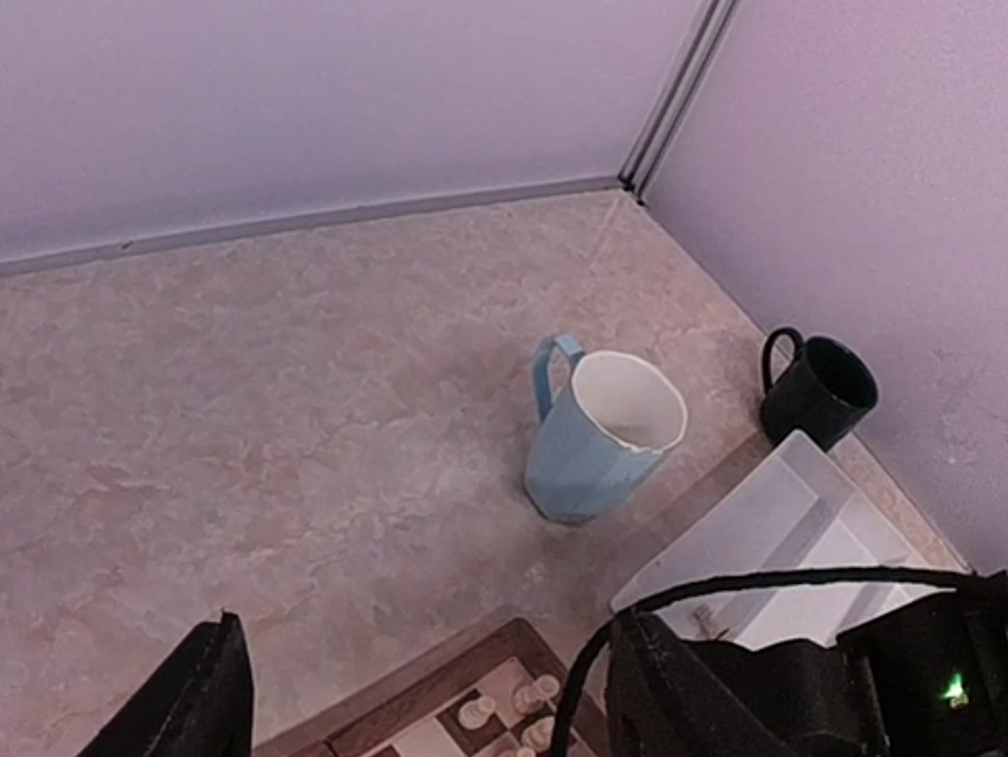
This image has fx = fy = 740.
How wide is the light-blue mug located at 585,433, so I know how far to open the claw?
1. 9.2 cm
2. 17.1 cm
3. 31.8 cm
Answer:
1
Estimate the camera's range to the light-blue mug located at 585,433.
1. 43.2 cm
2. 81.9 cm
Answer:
1
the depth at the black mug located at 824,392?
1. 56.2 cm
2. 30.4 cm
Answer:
1
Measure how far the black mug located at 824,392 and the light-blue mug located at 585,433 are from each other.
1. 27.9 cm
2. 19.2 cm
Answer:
1
